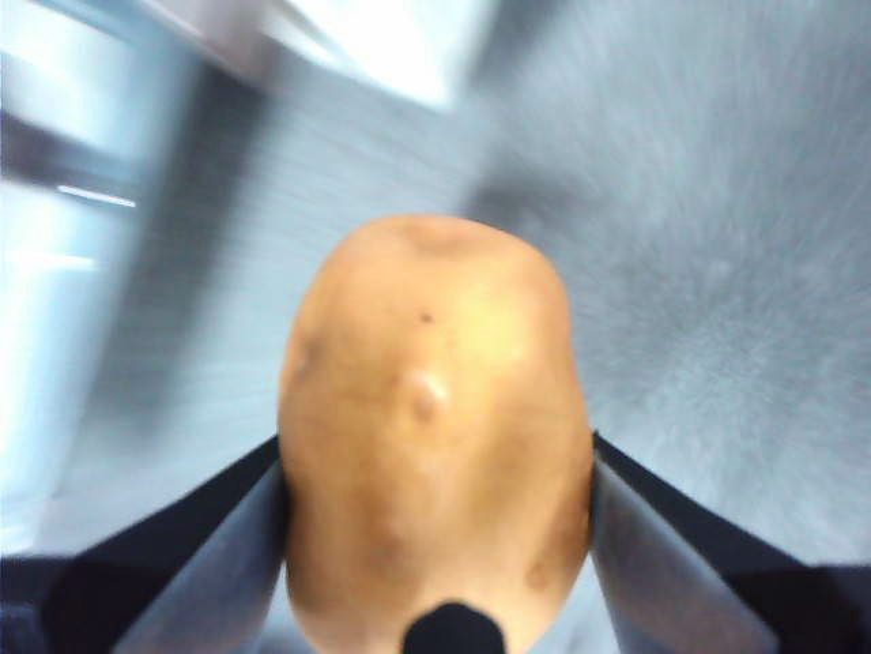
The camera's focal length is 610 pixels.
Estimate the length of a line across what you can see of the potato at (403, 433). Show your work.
Real span ≈ 5.3 cm
Edges: (281, 435), (589, 432)
Apparent span = √((589 - 281)² + (435 - 432)²) = 308 px
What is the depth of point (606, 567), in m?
0.11
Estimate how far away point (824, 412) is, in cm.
17.7
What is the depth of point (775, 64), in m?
0.17
